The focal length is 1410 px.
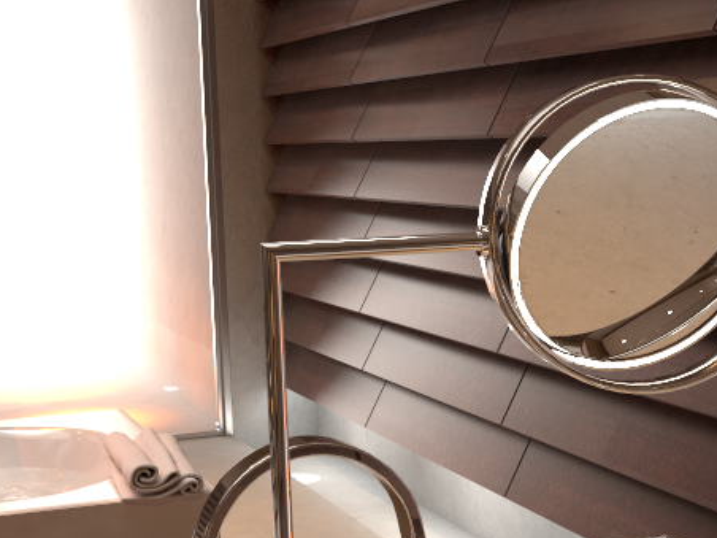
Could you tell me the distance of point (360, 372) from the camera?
4.95 m

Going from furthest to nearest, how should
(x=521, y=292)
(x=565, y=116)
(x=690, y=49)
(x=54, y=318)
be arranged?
(x=54, y=318) > (x=565, y=116) > (x=690, y=49) > (x=521, y=292)

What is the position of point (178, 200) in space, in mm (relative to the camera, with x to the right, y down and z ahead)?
(-703, -265, 5476)

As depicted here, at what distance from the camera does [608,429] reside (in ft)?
11.1

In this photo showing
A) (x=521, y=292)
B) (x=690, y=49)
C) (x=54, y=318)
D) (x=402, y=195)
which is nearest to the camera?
(x=521, y=292)

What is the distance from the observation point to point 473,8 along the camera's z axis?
12.9ft

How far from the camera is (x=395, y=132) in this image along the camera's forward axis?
431 cm

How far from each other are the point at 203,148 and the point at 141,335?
77 centimetres

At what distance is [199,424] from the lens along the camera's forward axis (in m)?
5.58

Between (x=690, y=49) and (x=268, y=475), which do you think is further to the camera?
(x=268, y=475)

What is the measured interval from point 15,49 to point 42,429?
228cm

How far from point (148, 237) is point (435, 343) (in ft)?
5.12

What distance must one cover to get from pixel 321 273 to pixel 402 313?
0.81 m

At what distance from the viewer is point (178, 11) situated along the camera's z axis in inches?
213

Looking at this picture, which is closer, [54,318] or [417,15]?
[417,15]

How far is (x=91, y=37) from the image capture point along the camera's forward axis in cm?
530

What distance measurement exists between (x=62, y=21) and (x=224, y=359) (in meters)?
1.46

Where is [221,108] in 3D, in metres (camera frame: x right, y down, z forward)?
(-0.54, -0.63, 5.48)

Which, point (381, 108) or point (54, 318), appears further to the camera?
point (54, 318)

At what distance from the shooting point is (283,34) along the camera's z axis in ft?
17.2

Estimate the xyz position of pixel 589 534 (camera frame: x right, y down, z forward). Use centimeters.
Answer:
(53, 61, 343)

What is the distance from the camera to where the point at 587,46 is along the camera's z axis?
3.22 metres

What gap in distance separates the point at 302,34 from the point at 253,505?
166 cm
